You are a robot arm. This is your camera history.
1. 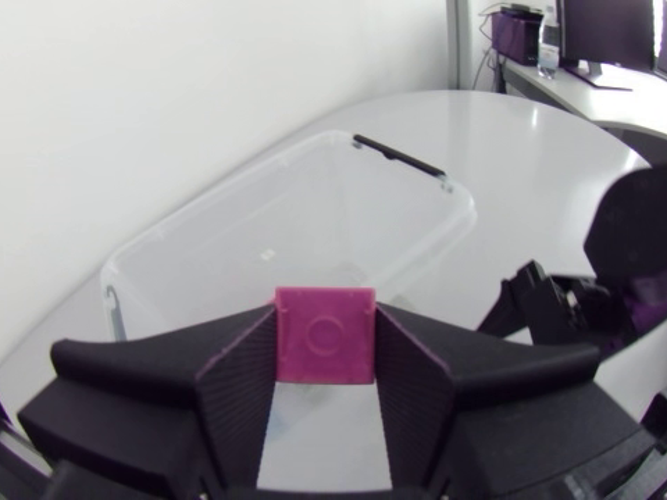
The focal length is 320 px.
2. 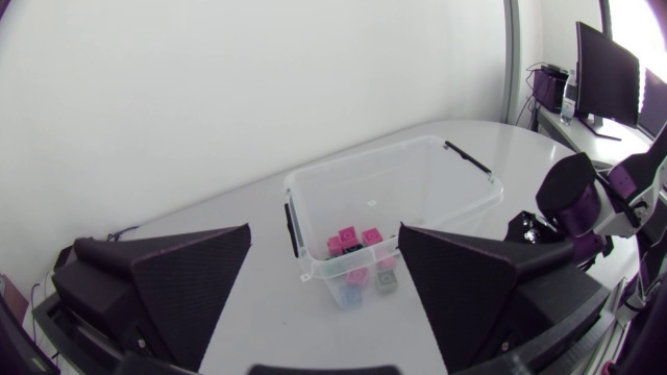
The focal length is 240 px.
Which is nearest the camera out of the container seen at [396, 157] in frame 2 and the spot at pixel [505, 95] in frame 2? The container seen at [396, 157] in frame 2
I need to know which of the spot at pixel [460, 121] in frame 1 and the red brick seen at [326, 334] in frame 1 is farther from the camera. The spot at pixel [460, 121] in frame 1
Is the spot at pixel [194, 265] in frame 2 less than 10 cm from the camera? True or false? True
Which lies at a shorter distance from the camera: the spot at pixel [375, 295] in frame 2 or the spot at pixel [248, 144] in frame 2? The spot at pixel [375, 295] in frame 2
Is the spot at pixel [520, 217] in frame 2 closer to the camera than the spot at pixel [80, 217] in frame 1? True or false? True
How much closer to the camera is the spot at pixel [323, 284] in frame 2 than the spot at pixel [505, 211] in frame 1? 5.9 cm
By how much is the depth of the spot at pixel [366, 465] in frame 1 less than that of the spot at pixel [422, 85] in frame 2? 54.4 cm
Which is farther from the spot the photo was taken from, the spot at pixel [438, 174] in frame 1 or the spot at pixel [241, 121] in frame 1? The spot at pixel [241, 121] in frame 1
